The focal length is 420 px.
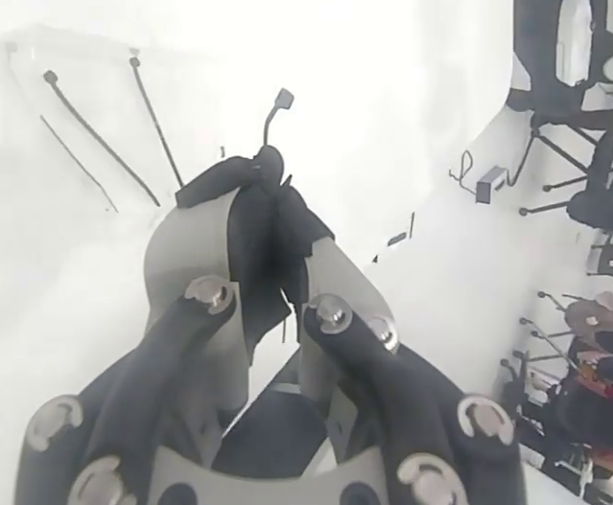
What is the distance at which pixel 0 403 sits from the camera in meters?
0.225

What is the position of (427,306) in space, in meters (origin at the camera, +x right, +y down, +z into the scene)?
(0.635, 0.260, 2.379)

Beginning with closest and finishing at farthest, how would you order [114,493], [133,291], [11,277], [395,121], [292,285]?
[114,493], [292,285], [11,277], [133,291], [395,121]

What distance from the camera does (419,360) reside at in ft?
0.291

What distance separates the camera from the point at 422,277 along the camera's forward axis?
87.72 inches

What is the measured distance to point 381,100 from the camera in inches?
15.92

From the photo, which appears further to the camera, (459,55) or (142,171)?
(459,55)

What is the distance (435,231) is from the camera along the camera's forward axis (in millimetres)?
2196

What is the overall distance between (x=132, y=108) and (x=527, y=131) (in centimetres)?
304.7

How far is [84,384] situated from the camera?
0.257 meters

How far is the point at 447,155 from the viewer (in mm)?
545

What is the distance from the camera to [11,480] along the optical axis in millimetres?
242

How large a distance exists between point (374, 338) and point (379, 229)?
385mm

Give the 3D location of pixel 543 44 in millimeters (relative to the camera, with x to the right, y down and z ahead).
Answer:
(1146, -1028, 2043)

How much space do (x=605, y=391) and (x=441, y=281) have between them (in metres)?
2.006

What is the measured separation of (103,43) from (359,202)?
0.276 m

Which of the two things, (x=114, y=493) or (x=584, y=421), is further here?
(x=584, y=421)

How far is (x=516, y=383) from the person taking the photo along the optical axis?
13.493 ft

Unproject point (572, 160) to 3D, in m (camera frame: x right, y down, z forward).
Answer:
(1.854, -0.678, 3.069)

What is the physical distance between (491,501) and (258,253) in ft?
0.216

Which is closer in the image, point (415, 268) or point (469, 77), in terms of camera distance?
point (469, 77)

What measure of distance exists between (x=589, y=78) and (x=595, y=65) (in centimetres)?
6.2

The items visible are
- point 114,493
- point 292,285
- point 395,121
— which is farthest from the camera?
point 395,121
